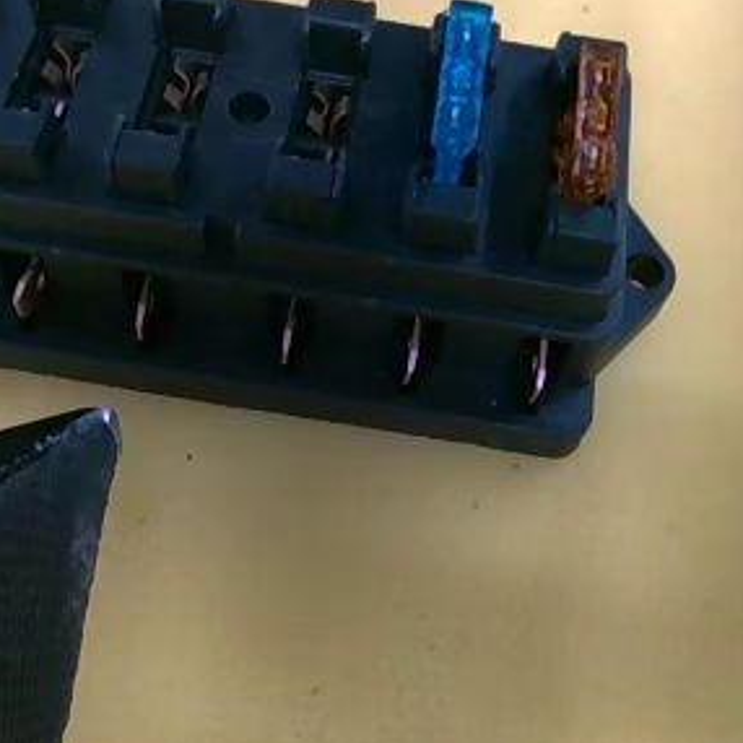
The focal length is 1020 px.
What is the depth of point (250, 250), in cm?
11.4
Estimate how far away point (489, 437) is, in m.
0.128
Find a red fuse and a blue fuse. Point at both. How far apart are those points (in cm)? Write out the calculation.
Red fuse: pixel (588, 157), depth ≈ 11.0 cm
Blue fuse: pixel (461, 84), depth ≈ 11.4 cm
Offset across the image ≈ 1.6 cm
Depth offset = 11.4 - 11.0 = 0.4 cm
Distance = √(offset across the image² + depth offset²) = √(1.6² + 0.4²) = 1.6 cm
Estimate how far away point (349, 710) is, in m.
0.115
